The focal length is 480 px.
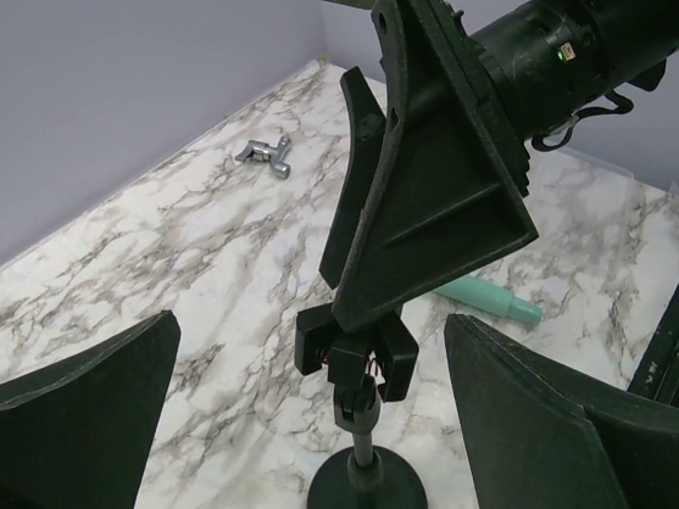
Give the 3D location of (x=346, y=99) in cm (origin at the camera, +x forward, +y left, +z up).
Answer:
(27.4, -0.4, 8.8)

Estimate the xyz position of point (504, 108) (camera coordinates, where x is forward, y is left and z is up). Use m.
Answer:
(0.203, -0.069, 0.062)

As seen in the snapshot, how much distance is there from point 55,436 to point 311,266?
53.3 cm

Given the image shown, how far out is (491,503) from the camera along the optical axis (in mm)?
108

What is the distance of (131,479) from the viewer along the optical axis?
11.3 cm

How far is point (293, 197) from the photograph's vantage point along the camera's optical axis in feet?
2.292

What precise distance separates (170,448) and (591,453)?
0.483m

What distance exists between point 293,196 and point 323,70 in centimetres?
35.5

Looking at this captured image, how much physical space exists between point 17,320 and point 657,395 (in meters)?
0.735

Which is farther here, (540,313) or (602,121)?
(602,121)

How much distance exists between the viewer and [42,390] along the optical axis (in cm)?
8.5

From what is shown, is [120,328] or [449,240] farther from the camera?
[120,328]

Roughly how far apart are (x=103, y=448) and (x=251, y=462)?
39.6cm

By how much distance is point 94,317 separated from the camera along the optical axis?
0.577 meters

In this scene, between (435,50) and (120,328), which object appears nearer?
(435,50)

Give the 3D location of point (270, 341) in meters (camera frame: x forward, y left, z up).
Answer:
(0.546, 0.080, -0.100)

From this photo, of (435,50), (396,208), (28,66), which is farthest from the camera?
(28,66)

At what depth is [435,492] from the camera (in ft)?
1.425

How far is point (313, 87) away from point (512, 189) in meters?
0.782

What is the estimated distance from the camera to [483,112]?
187 millimetres

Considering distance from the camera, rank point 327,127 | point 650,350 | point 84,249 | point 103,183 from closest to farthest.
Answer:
1. point 650,350
2. point 84,249
3. point 103,183
4. point 327,127

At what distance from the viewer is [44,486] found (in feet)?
0.259

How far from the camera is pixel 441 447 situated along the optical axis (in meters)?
0.460
